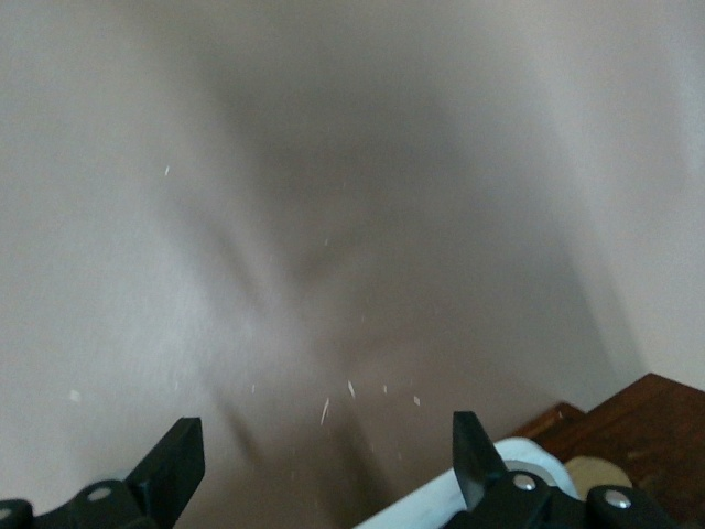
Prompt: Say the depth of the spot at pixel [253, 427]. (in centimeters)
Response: 27.9 cm.

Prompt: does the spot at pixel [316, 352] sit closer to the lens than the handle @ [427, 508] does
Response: No.

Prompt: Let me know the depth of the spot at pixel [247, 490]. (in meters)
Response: 0.281 m.

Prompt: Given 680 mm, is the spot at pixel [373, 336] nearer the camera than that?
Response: Yes.

